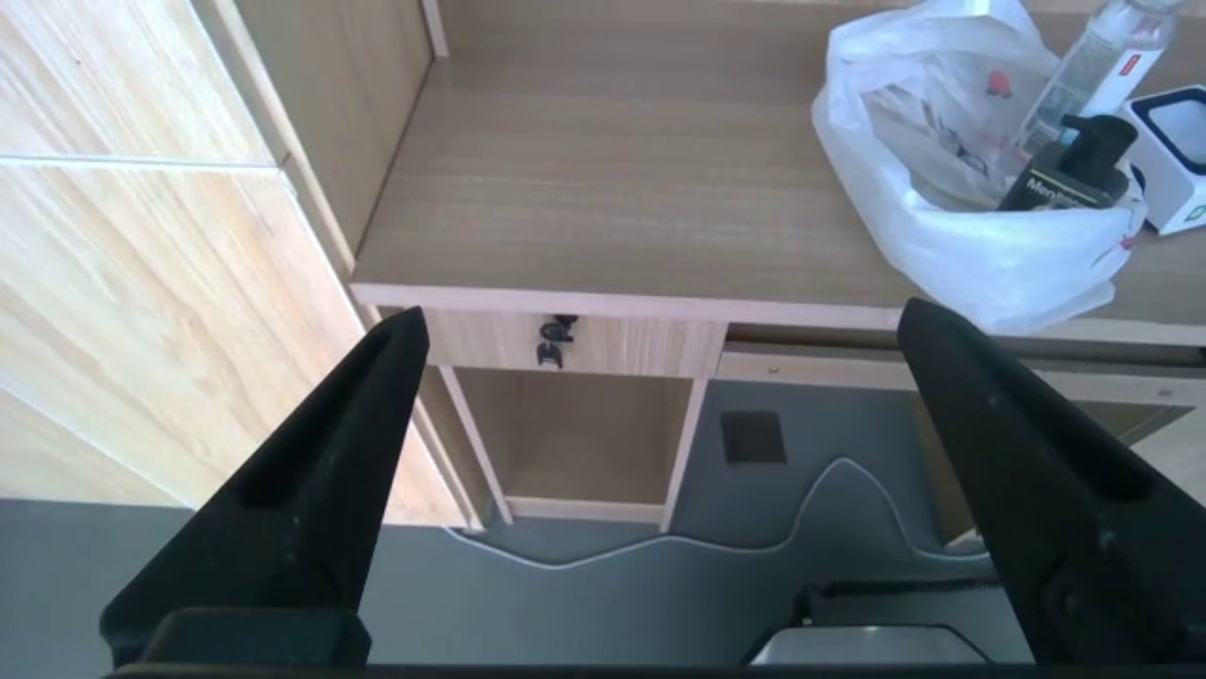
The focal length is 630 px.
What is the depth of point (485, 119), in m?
0.627
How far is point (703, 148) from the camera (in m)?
0.607
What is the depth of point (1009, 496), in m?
0.094
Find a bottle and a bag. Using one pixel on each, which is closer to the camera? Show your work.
Bottle: pixel (1112, 57), depth ≈ 46.0 cm
Bag: pixel (939, 65), depth ≈ 60.6 cm
Comparison: 46.0 < 60.6
Answer: bottle
